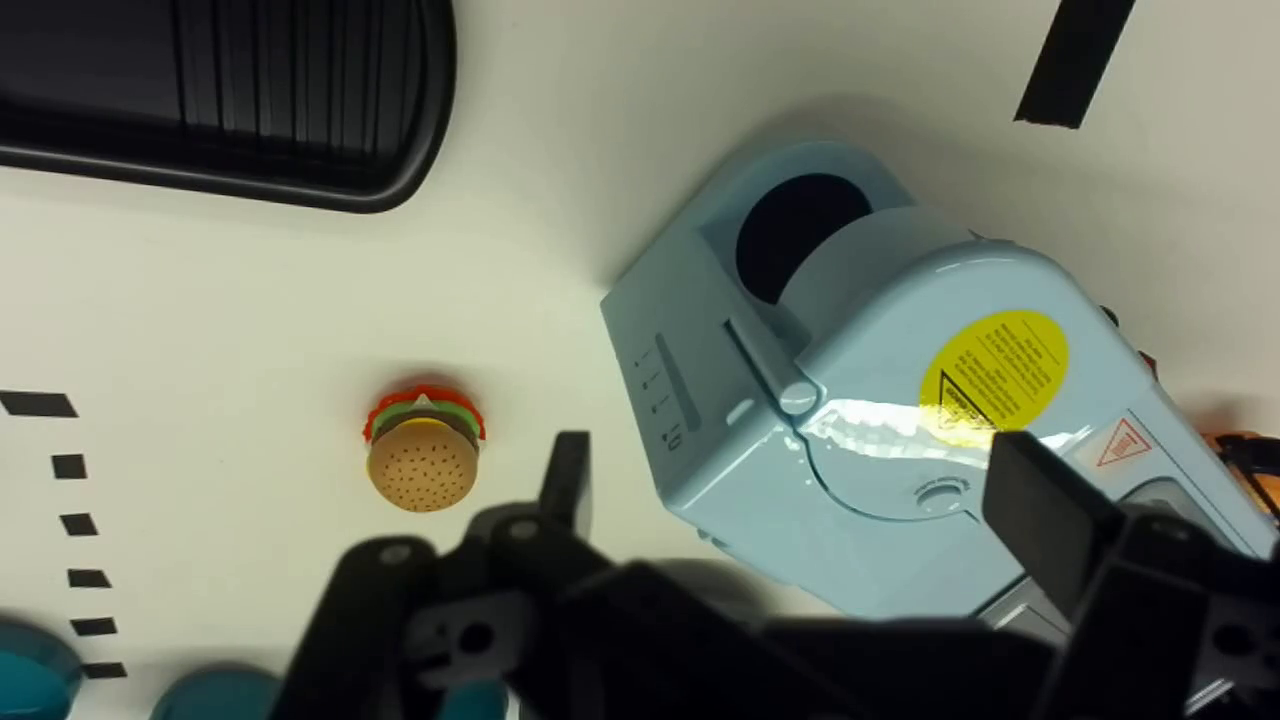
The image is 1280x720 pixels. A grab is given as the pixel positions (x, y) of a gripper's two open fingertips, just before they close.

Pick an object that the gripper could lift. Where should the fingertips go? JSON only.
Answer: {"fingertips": [[352, 443], [493, 448]]}

